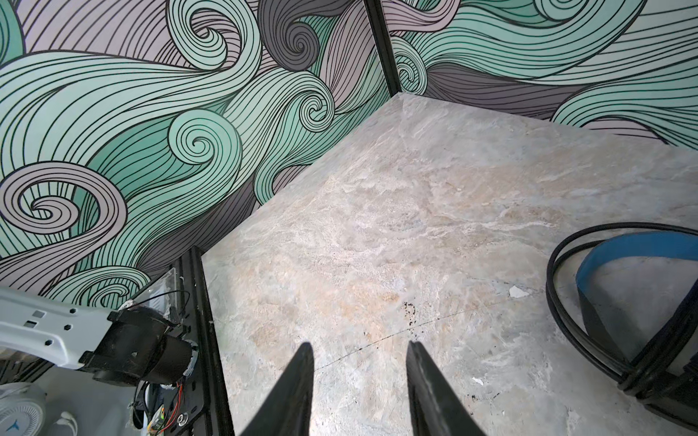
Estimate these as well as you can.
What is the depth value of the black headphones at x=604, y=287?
Approximately 28.5 centimetres.
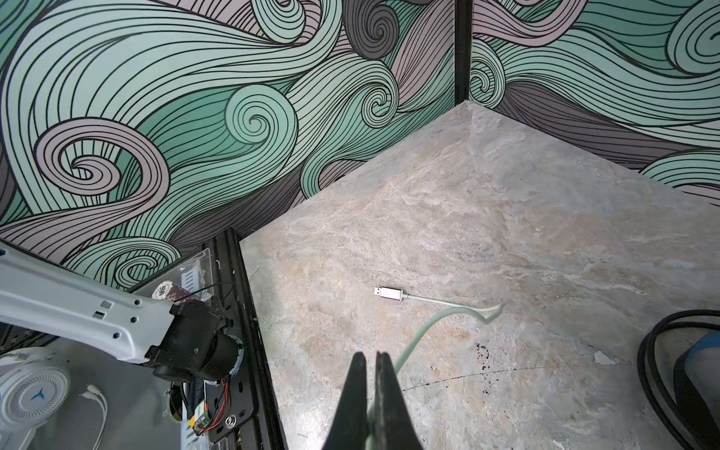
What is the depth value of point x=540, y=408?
Approximately 30.3 centimetres.
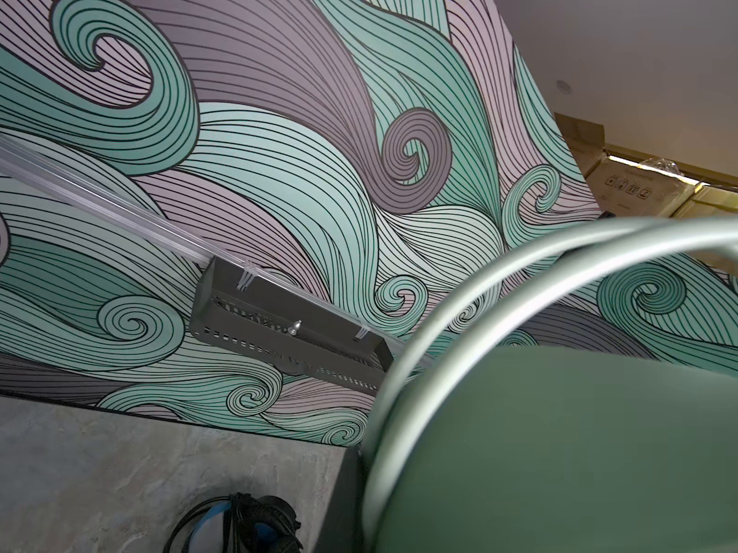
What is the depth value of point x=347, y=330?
Approximately 67.8 centimetres.
